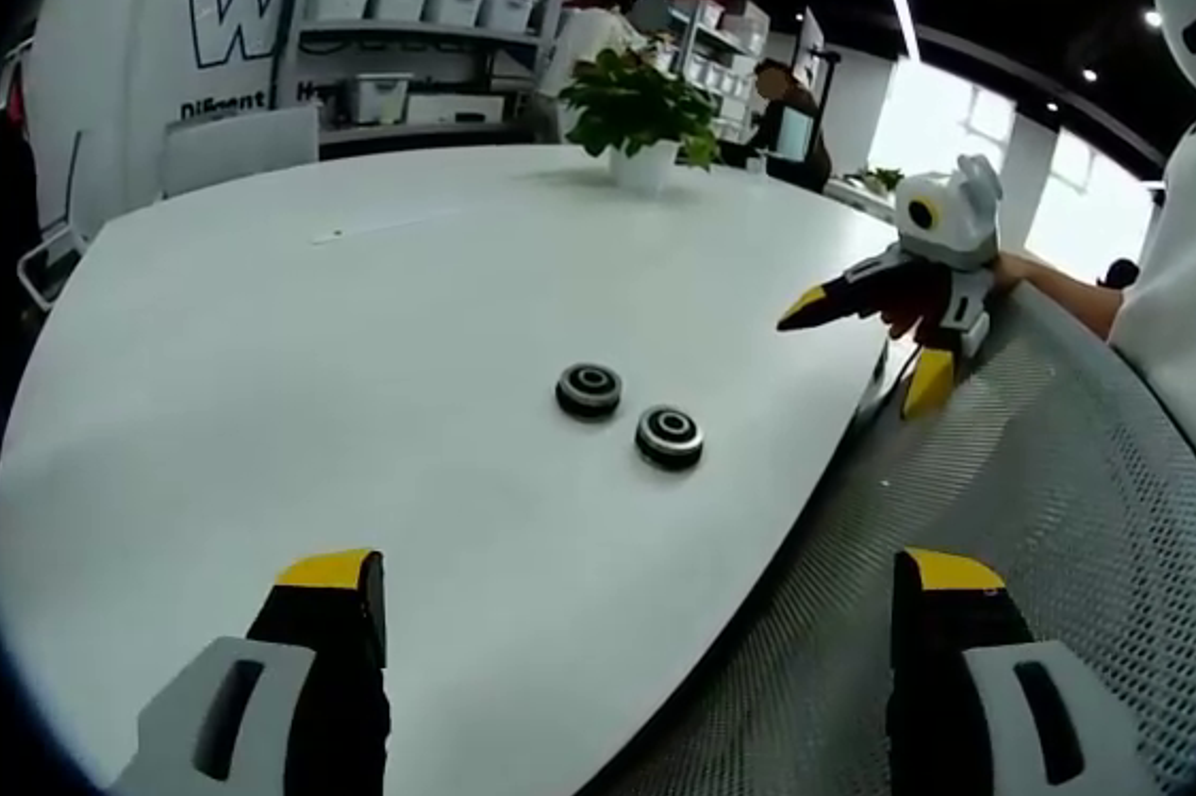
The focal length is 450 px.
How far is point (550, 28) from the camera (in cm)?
202.5
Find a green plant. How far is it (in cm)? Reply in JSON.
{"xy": [635, 109], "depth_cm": 81.6}
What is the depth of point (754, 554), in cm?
22.6
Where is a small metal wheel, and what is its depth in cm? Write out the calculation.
Position in the image: (669, 439)
Edge pixels: (637, 438), (701, 438)
Size in the image = 701 - 637 = 64 px
True size ≈ 3.9 cm
Distance from the camera = focal length × true size / size in the image = 450 × 3.9 / 64 = 27.4 cm
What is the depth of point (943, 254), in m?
0.276
